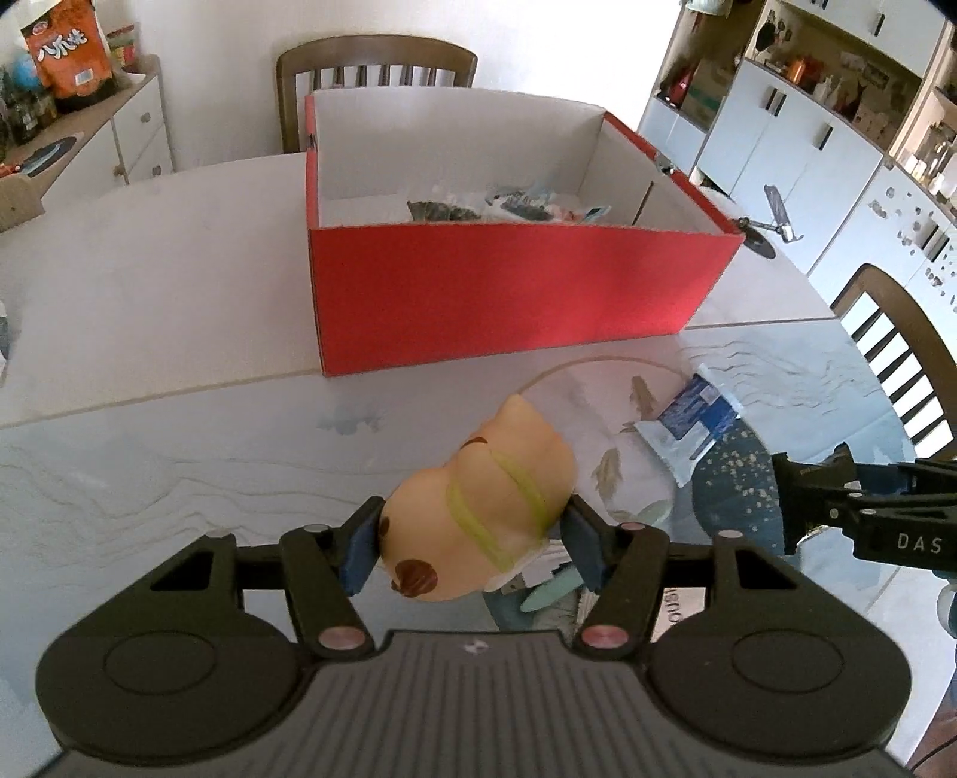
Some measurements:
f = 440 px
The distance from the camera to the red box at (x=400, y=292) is 21.3 centimeters.
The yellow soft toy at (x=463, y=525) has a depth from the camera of 10.8 centimeters.
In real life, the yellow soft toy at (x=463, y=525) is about 6.1 centimeters long.
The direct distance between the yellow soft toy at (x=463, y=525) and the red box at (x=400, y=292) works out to 13.8 centimeters.
